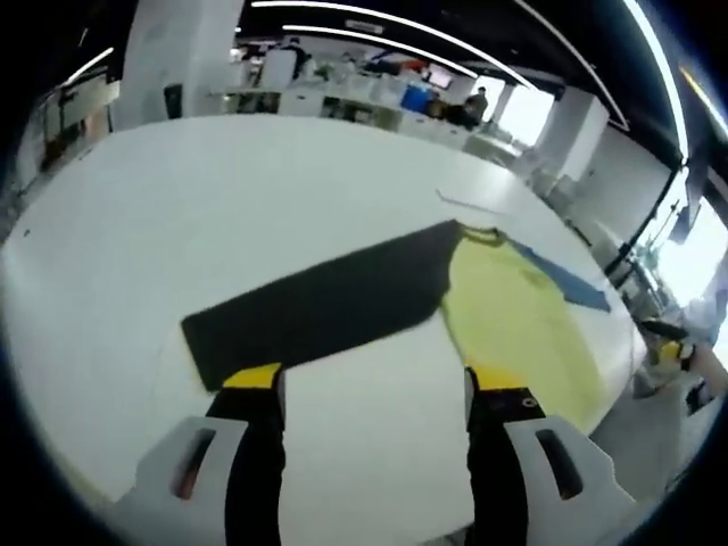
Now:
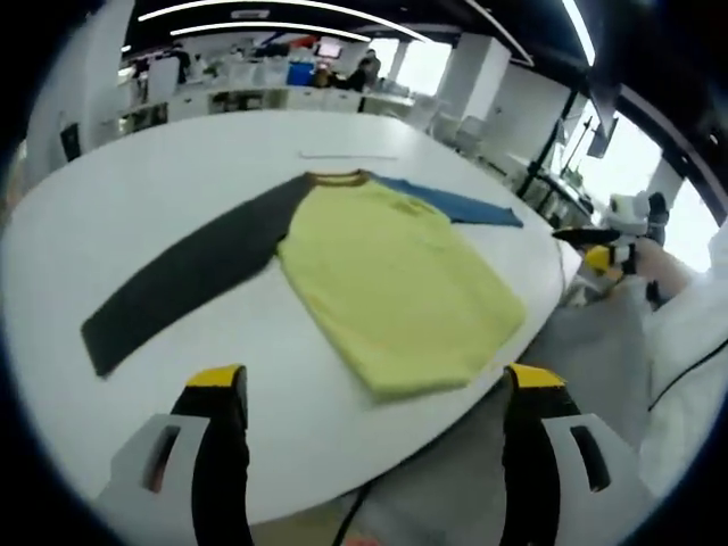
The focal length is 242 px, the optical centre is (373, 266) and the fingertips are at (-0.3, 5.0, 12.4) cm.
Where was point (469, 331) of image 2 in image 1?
[566, 405]
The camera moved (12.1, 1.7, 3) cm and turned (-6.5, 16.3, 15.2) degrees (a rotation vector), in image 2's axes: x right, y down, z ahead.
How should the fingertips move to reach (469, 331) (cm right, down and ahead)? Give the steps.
In image 1: (566, 405)
Lens distortion: too large to triangulate
Depth ≈ 27.3 cm
Right of the camera ≈ 11.7 cm
Down from the camera ≈ 7.9 cm
Offset = (right, down, depth) - fingertips = (11.7, 7.9, 27.3) - (-0.3, 5.0, 12.4) = (12.0, 2.9, 14.9) cm
Would the fingertips close on that exact spot? no
